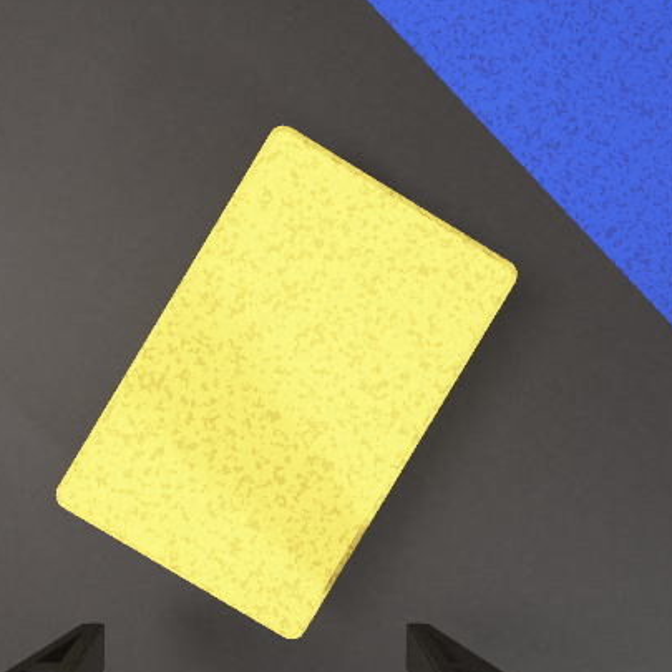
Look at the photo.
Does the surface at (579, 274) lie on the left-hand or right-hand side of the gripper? Right
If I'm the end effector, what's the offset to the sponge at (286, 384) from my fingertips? 7 millimetres to the right, 64 millimetres up and 1 millimetre back
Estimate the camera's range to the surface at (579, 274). ~195 millimetres
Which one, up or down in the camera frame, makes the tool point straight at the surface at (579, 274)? Up
